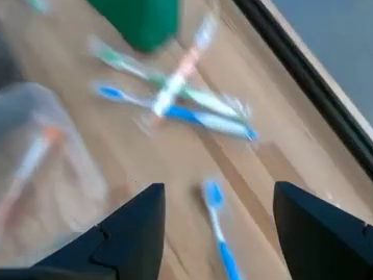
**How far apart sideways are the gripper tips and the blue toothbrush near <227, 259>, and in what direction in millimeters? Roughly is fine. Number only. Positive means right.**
24

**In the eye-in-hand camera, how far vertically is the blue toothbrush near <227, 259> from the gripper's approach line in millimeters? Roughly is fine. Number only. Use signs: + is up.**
-181

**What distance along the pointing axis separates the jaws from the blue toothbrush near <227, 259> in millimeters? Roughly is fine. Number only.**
178

